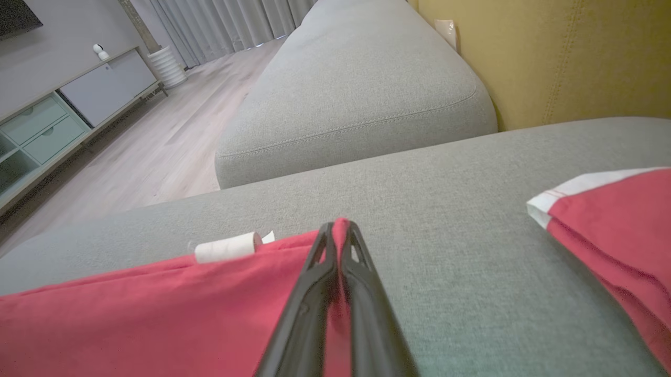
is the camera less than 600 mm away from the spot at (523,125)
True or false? True.
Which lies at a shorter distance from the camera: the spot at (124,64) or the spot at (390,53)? The spot at (390,53), by the look of it.
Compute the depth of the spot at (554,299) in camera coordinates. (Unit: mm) Its depth is about 145 mm.
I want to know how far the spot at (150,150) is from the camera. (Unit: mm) Approximately 1652 mm.
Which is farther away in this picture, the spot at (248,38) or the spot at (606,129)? The spot at (248,38), by depth.
